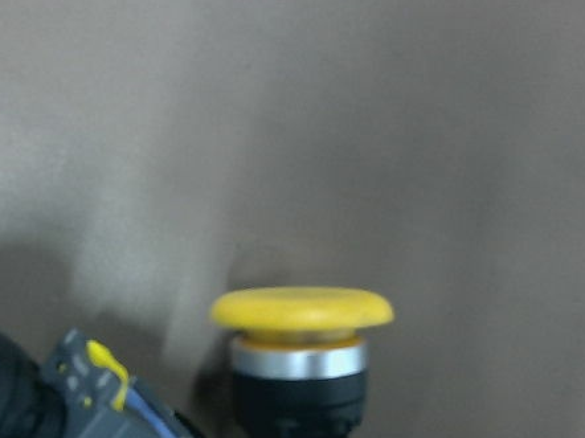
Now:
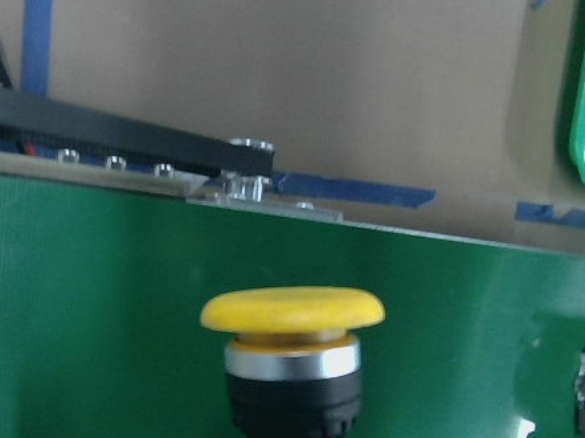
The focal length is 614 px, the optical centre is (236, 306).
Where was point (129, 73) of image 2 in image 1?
out of view
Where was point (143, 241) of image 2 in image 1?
out of view
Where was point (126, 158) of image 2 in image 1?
out of view
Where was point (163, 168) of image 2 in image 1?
out of view
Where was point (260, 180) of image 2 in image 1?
out of view
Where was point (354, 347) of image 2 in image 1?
moved
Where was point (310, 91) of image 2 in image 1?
out of view
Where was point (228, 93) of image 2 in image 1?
out of view
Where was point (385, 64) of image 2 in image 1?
out of view
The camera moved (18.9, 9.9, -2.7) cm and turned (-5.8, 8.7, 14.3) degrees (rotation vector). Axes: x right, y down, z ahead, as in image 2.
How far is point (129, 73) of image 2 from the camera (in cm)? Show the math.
Same point in image 1: out of view, so can't triangulate
Depth by eye ≈ 24.5 cm
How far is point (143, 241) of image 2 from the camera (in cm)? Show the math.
Same point in image 1: out of view, so can't triangulate
Depth by eye ≈ 18.1 cm
